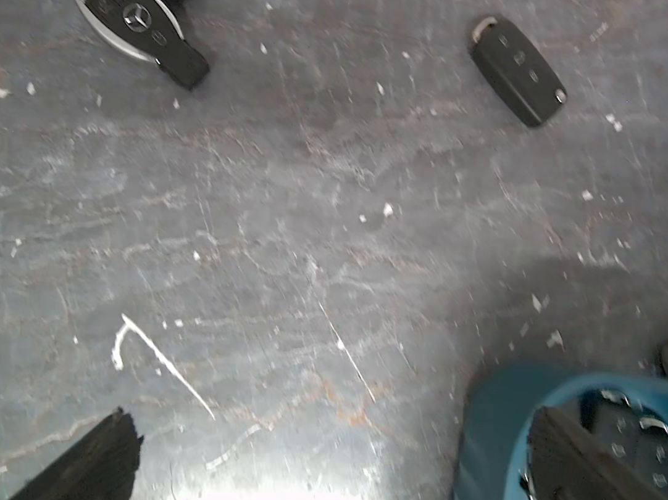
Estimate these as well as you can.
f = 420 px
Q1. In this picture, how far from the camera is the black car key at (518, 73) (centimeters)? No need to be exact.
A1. Around 25 cm

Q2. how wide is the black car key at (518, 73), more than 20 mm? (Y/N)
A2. Y

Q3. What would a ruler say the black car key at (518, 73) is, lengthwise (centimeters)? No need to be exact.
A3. Around 7 cm

